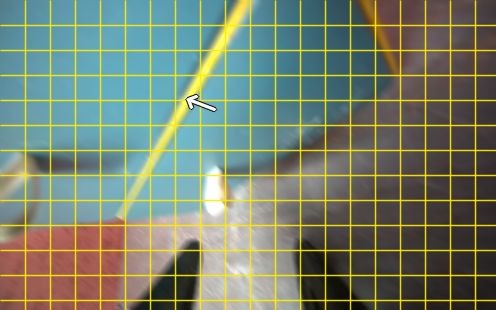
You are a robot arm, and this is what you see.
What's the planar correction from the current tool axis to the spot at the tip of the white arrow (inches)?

left 1 inch / up 3 inches

